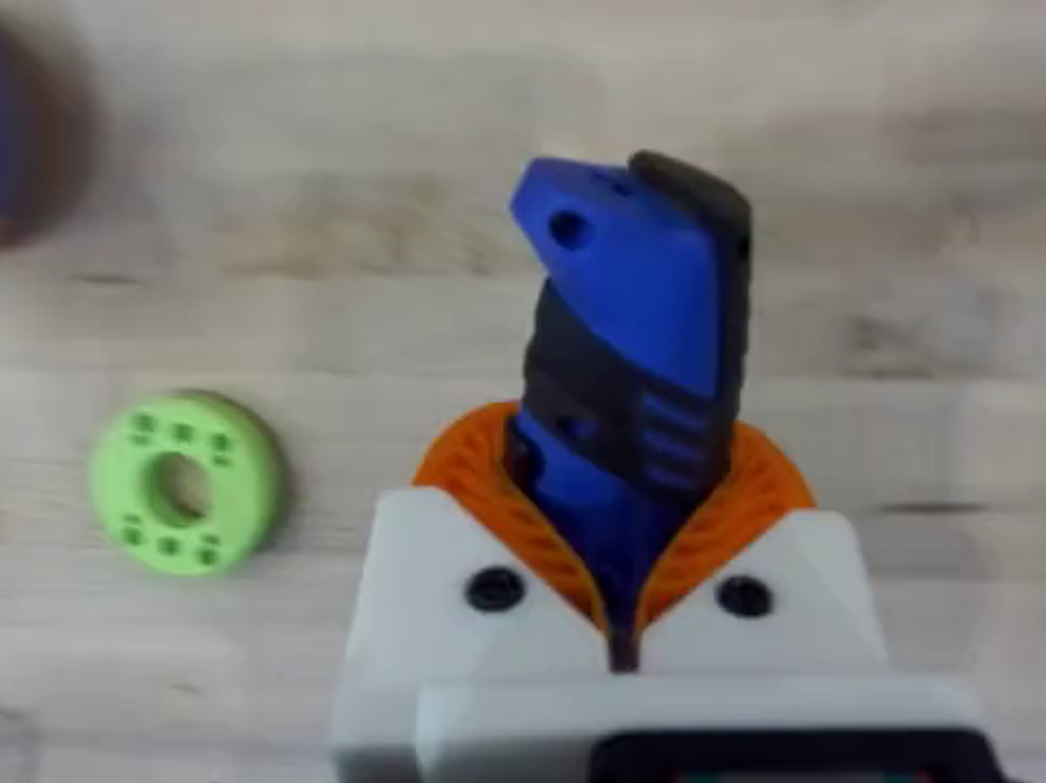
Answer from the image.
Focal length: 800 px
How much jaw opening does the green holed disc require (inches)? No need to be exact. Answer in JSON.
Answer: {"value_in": 4}
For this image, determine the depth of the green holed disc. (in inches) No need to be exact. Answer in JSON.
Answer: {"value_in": 15}
